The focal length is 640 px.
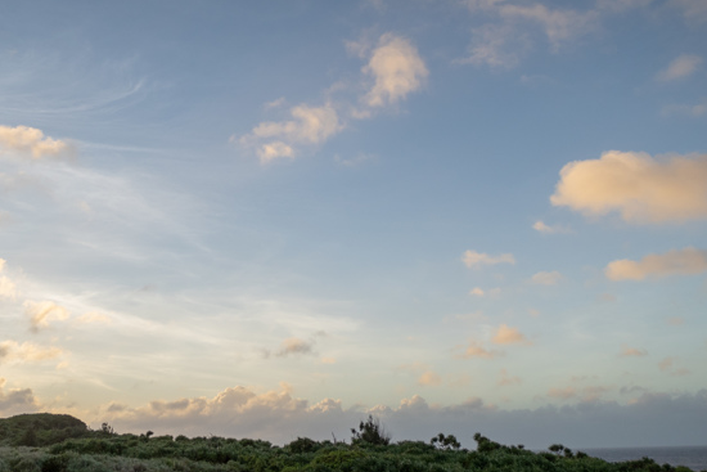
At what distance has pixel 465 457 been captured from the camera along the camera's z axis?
33839 mm

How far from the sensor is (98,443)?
40596mm

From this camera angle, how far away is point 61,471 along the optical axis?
91.7 feet

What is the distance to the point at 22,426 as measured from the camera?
205 feet

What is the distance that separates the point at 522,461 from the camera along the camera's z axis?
32564mm

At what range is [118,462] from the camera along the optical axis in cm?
3108

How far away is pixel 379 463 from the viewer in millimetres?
30139

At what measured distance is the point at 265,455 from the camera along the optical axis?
37025mm

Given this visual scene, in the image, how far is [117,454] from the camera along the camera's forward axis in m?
36.4
